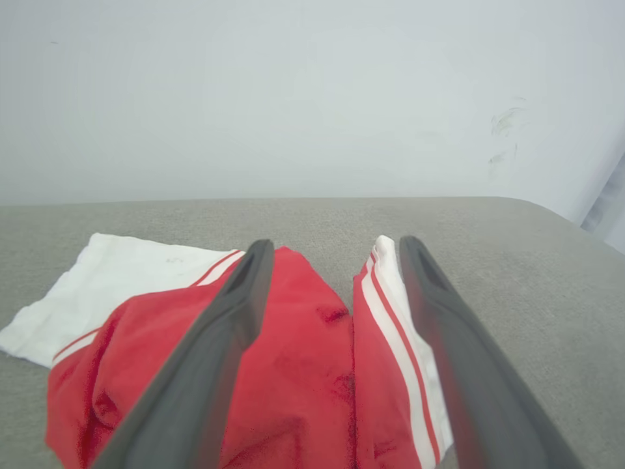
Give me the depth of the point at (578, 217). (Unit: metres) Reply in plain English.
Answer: Relative to the camera, the point at (578, 217) sits at a depth of 0.937 metres.
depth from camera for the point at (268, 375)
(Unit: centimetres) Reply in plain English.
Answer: The camera is separated from the point at (268, 375) by 14.5 centimetres.
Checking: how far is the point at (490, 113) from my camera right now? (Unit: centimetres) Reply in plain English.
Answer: Along the camera's viewing axis, the point at (490, 113) is 66.5 centimetres out.
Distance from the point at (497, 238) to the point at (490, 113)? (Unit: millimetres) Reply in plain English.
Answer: The direct distance between the point at (490, 113) and the point at (497, 238) works out to 406 millimetres.
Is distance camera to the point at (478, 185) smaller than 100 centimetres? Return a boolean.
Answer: True
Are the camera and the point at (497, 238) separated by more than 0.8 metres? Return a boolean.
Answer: False
